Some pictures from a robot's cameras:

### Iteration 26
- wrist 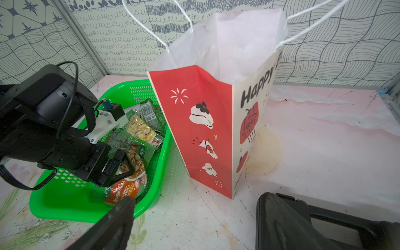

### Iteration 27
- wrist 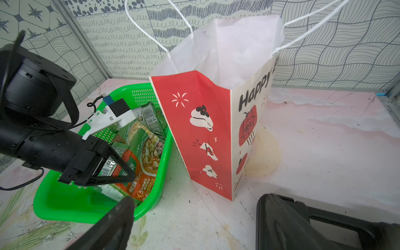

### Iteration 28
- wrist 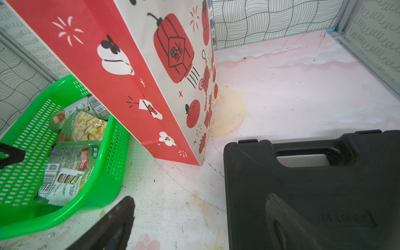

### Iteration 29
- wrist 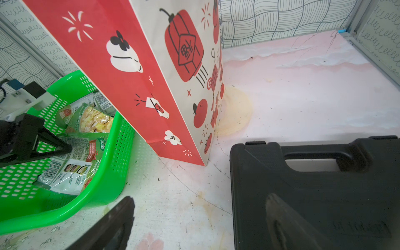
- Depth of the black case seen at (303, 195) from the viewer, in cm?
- about 15.7 cm
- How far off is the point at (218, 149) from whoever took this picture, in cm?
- about 28.1 cm
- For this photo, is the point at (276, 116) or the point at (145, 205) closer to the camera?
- the point at (145, 205)
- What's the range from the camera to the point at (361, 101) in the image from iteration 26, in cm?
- about 40.8 cm
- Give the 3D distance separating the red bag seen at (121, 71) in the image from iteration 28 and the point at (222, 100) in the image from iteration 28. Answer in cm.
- about 24.8 cm
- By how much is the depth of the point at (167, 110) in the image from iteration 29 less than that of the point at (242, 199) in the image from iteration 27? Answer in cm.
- 12.3 cm
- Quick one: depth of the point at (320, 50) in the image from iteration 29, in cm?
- about 38.0 cm
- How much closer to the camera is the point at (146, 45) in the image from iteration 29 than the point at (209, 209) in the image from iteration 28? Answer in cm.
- 11.5 cm
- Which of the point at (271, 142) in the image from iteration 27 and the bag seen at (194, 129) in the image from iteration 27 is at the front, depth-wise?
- the bag seen at (194, 129) in the image from iteration 27
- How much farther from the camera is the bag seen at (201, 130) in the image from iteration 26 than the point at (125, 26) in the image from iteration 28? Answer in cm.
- 10.7 cm
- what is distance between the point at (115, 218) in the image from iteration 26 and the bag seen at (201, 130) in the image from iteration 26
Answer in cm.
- about 14.7 cm
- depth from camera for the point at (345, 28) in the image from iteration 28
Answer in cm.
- about 43.7 cm
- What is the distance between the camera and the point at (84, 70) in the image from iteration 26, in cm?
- about 69.9 cm
